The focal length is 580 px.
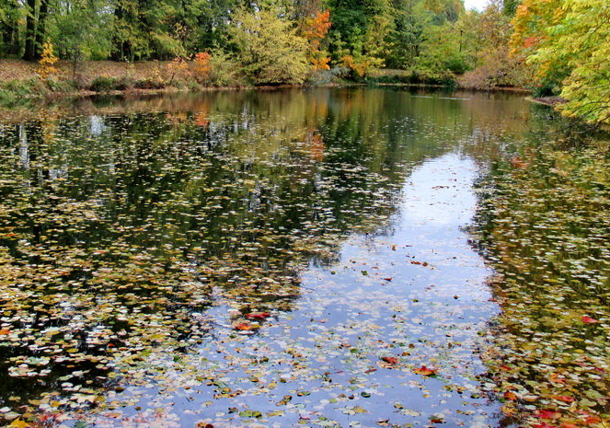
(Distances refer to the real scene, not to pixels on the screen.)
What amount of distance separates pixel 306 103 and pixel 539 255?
26.2 metres

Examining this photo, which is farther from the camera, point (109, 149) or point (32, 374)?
point (109, 149)

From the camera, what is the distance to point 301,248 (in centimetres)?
863

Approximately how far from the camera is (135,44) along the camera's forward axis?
36507mm

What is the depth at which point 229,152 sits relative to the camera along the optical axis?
16.1m

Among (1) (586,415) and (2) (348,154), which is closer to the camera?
(1) (586,415)

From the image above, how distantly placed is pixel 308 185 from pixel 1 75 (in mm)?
21831

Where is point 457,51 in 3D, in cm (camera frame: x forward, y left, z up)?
(6462, -1674, 1807)

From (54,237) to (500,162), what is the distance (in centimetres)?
1248

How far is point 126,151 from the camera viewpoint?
15.3 meters

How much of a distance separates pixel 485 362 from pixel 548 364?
0.55 metres

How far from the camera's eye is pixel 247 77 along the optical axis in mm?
44714

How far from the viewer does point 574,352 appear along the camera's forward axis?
5870 millimetres

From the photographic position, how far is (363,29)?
56426 millimetres

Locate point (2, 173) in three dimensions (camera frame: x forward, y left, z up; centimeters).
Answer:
(1191, 650, 86)

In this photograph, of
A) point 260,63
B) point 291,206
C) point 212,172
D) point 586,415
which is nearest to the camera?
point 586,415

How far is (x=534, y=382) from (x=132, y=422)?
132 inches

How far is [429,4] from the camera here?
237ft

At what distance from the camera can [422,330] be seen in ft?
20.4

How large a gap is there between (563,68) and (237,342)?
22607 millimetres

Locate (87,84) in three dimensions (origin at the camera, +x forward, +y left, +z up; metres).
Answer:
(31.85, 12.47, 7.42)

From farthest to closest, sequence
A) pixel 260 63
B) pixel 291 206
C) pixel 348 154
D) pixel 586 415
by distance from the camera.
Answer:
pixel 260 63
pixel 348 154
pixel 291 206
pixel 586 415

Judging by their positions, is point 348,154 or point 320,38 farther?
point 320,38
